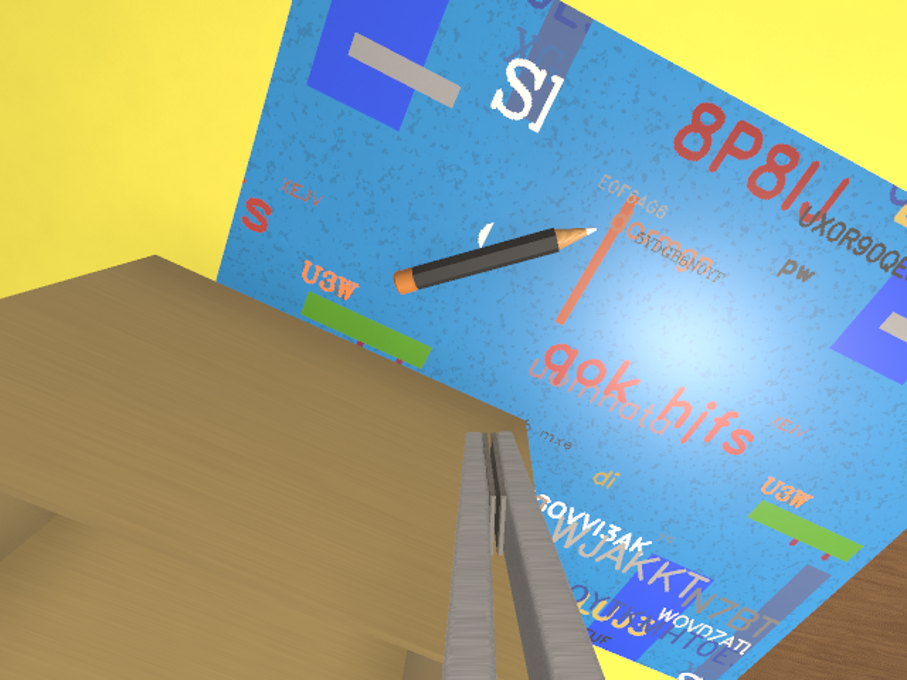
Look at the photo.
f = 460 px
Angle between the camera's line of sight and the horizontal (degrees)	68
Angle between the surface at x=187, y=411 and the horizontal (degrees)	90
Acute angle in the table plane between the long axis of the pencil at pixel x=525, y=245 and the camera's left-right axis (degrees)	16
